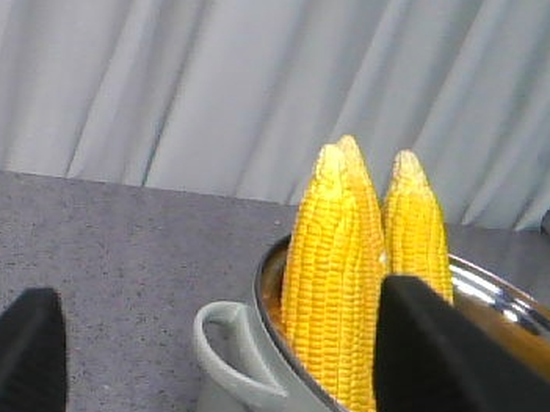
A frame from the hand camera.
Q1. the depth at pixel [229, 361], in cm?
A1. 43.9 cm

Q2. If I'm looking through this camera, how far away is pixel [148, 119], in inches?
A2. 30.8 in

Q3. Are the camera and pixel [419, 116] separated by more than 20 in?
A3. yes

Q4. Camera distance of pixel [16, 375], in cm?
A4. 9.2 cm

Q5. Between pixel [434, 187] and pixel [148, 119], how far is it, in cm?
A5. 40.1 cm

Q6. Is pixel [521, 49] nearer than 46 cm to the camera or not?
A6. no

